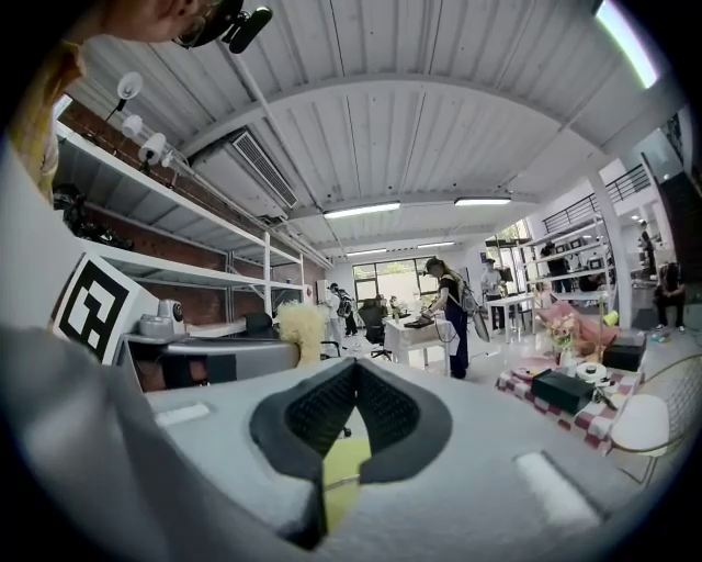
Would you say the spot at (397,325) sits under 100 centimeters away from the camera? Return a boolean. false
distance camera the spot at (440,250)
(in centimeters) Seen from the camera, the spot at (440,250) lies at a depth of 474.7 centimeters.
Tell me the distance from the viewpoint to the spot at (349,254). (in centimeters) The spot at (349,254) has a depth from the camera of 470.2 centimeters.
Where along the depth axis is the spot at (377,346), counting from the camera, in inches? From the viewpoint of this photo, the spot at (377,346) is 138.6 inches away.
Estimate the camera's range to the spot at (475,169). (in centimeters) The depth of the spot at (475,169) is 205.4 centimeters.
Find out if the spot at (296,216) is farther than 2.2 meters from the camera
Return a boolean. true
